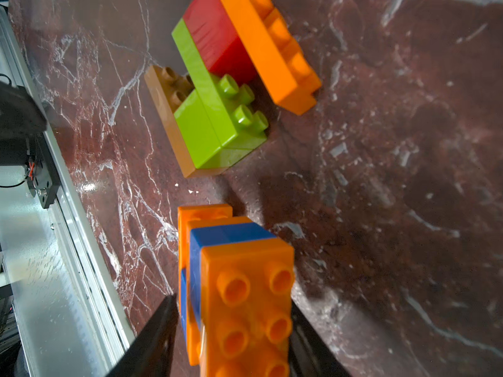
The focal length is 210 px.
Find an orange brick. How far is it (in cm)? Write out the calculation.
Pixel: (290, 79)
Opposite edges: (252, 62), (294, 39)
Apparent span = √((294 − 252)² + (62 − 39)²) = 48 px
Actual span ≈ 1.9 cm
Distance from the camera = focal length × actual span / apparent span = 210 × 1.9 / 48 = 8.3 cm
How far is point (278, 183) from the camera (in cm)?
11.6
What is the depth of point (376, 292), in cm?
9.4
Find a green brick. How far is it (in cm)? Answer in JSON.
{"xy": [240, 126], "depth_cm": 9.5}
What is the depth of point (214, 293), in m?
0.063
